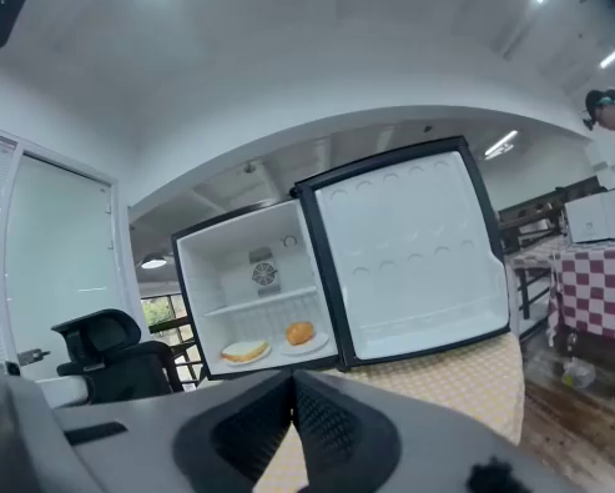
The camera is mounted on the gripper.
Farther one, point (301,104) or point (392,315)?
point (301,104)
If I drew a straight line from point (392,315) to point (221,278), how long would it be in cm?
57.7
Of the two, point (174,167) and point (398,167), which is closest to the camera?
point (398,167)
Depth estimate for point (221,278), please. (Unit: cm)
64.9
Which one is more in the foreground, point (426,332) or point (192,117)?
point (426,332)
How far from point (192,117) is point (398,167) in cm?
197.7
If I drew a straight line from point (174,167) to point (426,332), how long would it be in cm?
193.1
